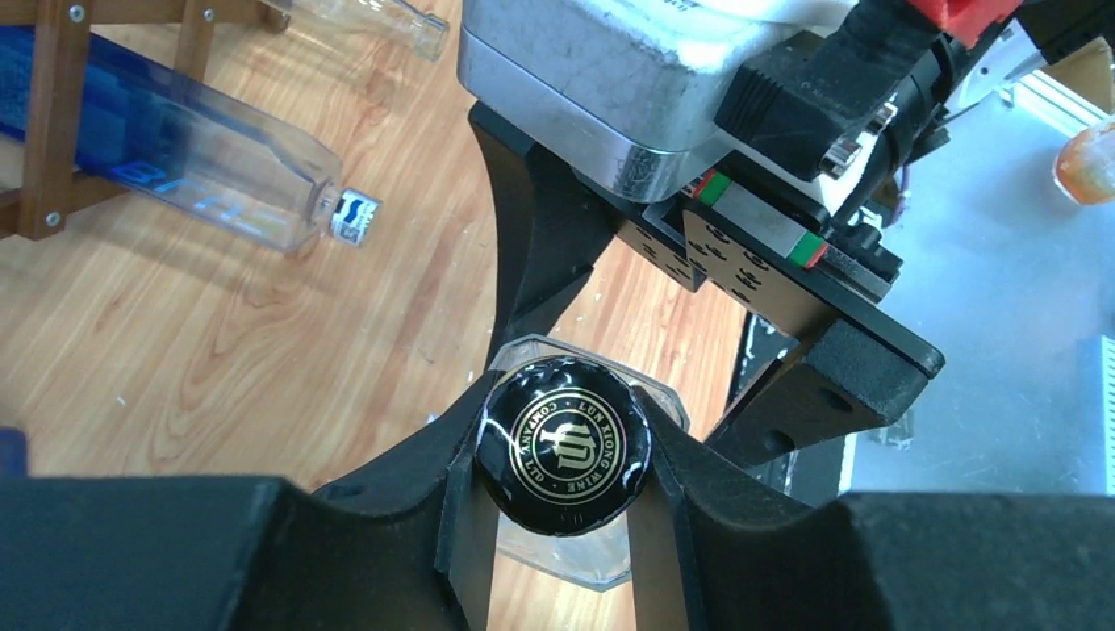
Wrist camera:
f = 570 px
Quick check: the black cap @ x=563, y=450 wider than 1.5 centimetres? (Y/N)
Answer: Y
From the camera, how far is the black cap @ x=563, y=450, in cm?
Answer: approximately 9.8 centimetres
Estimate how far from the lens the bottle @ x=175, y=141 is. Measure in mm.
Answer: approximately 321 millimetres
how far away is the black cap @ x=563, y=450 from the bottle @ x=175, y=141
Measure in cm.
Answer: approximately 34.0 centimetres
